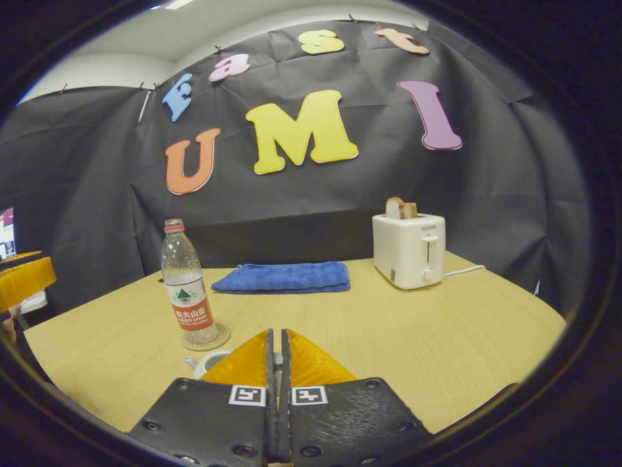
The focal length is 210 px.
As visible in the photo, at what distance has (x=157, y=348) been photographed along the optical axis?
0.735ft

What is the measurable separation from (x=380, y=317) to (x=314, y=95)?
79.3 cm

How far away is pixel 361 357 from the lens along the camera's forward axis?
232 millimetres

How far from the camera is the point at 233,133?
27.59 inches

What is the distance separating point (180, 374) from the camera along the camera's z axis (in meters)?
0.176

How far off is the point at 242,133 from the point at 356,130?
431 mm

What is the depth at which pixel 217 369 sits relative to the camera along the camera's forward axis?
7.8cm

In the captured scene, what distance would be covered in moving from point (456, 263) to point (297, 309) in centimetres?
49.4

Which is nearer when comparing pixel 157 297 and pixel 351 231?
pixel 157 297

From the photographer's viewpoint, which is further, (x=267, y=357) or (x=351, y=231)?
(x=351, y=231)

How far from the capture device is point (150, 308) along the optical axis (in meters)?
0.371

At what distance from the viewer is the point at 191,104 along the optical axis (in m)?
0.731

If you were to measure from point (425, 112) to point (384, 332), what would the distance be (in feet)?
2.327

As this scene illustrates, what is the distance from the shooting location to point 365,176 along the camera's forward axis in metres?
0.613

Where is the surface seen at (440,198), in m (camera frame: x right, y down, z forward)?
(0.428, -0.130, 0.571)

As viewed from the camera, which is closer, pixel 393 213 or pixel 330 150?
pixel 393 213

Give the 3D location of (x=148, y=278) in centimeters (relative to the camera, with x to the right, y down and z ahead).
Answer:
(-63.4, 20.2, 61.2)
